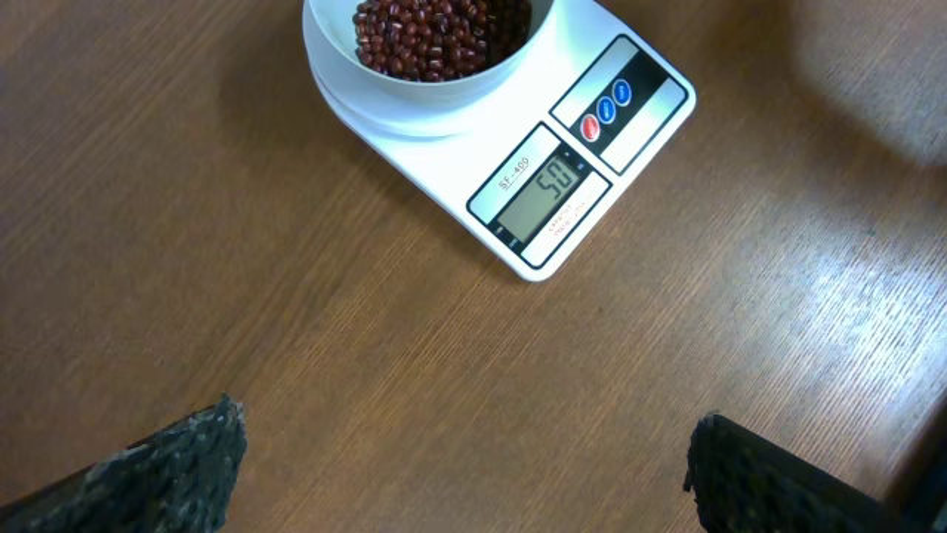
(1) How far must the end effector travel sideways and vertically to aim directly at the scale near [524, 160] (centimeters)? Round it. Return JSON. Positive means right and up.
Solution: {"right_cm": 3, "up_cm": 1}
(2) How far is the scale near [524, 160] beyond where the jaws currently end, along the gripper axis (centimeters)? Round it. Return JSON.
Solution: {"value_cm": 20}
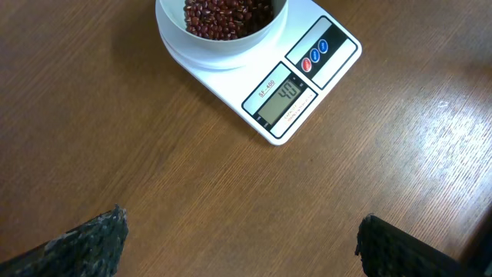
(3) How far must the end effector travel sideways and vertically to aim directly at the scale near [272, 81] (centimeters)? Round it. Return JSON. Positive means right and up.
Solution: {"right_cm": 3, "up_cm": 1}
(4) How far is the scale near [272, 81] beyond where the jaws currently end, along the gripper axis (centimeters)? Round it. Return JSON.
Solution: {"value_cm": 20}
